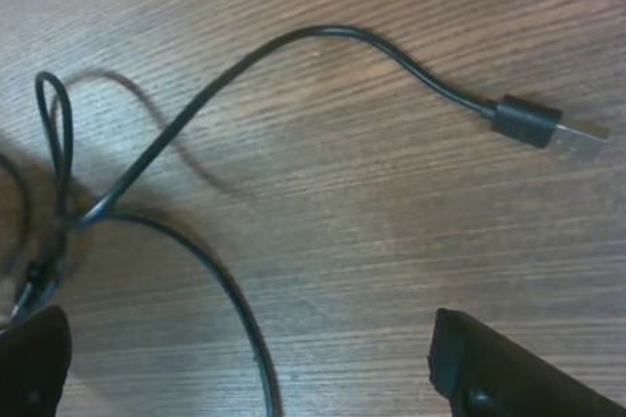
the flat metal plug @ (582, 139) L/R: right
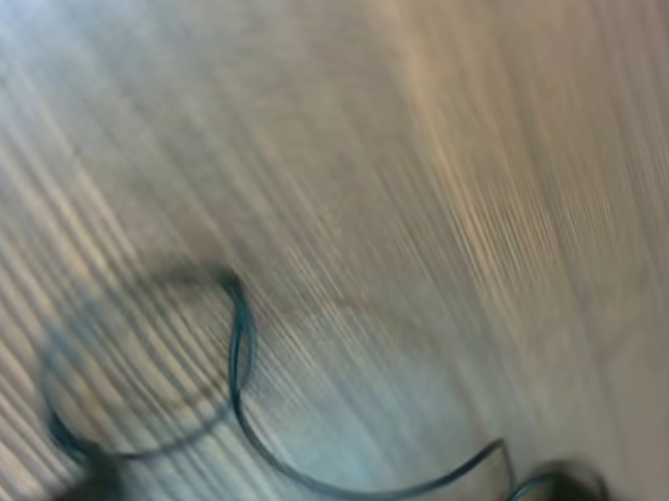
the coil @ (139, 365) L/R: left
